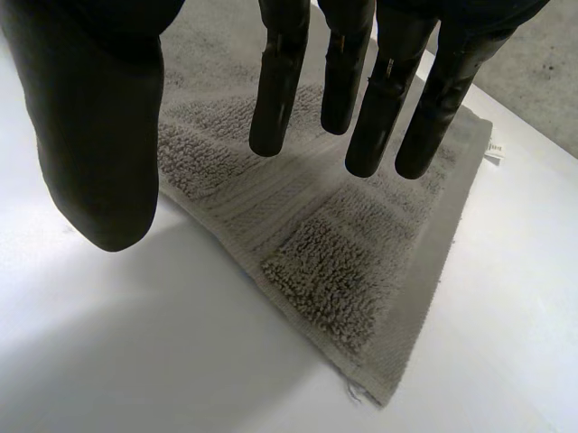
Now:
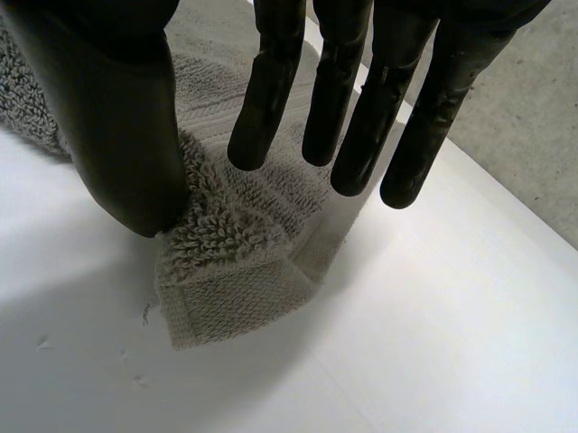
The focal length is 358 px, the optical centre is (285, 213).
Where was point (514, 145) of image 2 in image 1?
out of view
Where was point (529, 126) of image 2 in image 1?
out of view
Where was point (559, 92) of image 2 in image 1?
out of view
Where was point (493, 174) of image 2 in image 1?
[576, 155]
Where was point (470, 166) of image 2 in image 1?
[551, 150]
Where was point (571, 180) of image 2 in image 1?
out of view
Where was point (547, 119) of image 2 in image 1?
out of view
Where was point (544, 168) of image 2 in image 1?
out of view
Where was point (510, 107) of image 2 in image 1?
out of view
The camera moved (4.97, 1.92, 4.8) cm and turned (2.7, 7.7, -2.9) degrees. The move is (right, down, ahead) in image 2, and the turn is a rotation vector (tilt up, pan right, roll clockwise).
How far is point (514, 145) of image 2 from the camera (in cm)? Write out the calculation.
Same point in image 1: out of view, so can't triangulate
Depth by eye ≈ 53.0 cm
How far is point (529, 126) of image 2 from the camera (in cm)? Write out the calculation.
Same point in image 1: out of view, so can't triangulate
Depth by eye ≈ 51.4 cm
